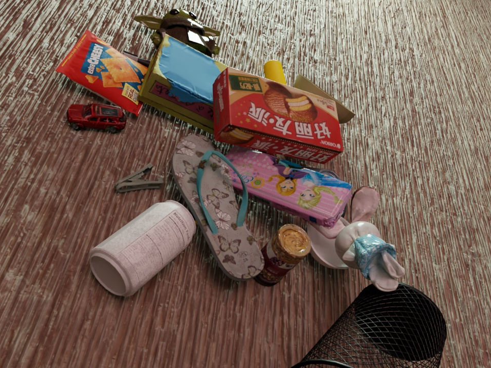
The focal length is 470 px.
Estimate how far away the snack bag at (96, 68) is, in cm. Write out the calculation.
Opposite edges: (63, 58), (142, 103)
True size across the line of sight ~ 15.9 cm
Size in pixels = sqrt((142 - 63)**2 + (103 - 58)**2) = 91 px
Depth = focal length * true size / size in pixels = 470 * 15.9 / 91 = 82.1 cm
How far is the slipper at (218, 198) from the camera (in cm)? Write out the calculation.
Opposite edges: (185, 136), (255, 276)
True size across the line of sight ~ 23.8 cm
Size in pixels = sqrt((255 - 185)**2 + (276 - 136)**2) = 157 px
Depth = focal length * true size / size in pixels = 470 * 23.8 / 157 = 71.2 cm
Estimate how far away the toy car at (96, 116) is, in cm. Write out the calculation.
Opposite edges: (66, 115), (126, 119)
True size across the line of sight ~ 9.8 cm
Size in pixels = sqrt((126 - 66)**2 + (119 - 115)**2) = 60 px
Depth = focal length * true size / size in pixels = 470 * 9.8 / 60 = 76.8 cm
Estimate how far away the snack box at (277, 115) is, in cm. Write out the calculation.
Opposite edges: (212, 103), (341, 135)
True size across the line of sight ~ 23.5 cm
Size in pixels = sqrt((341 - 212)**2 + (135 - 103)**2) = 133 px
Depth = focal length * true size / size in pixels = 470 * 23.5 / 133 = 83.0 cm
